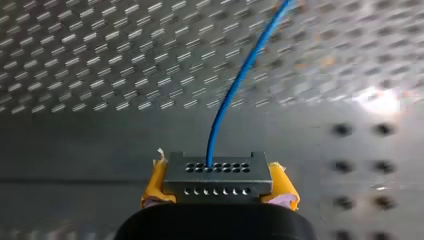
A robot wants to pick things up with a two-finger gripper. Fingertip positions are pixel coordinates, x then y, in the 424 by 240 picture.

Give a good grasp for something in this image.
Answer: [[239, 36], [278, 57]]

